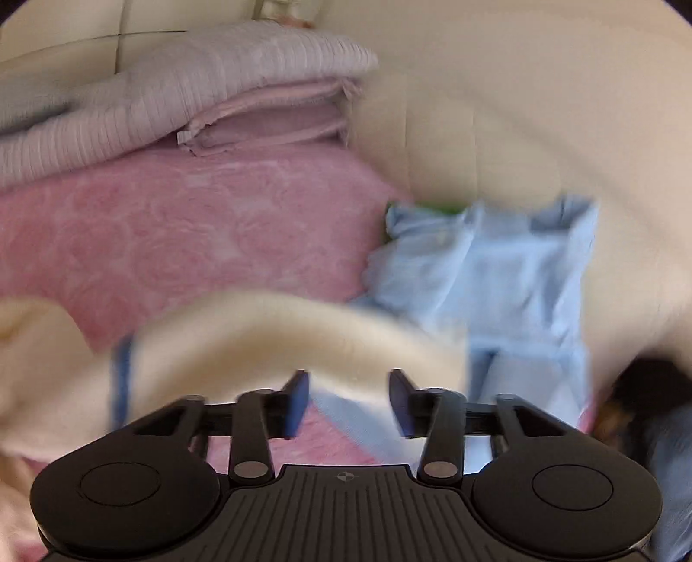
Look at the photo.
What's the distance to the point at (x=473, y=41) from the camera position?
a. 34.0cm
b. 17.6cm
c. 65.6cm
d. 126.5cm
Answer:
c
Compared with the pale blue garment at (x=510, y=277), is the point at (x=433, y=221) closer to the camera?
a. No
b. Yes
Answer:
a
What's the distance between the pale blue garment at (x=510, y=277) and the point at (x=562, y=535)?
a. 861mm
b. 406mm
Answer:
b
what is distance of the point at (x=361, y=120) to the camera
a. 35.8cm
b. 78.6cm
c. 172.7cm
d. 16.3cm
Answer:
b
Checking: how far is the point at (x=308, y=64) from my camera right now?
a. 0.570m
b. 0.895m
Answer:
a
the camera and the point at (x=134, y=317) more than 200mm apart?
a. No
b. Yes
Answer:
b
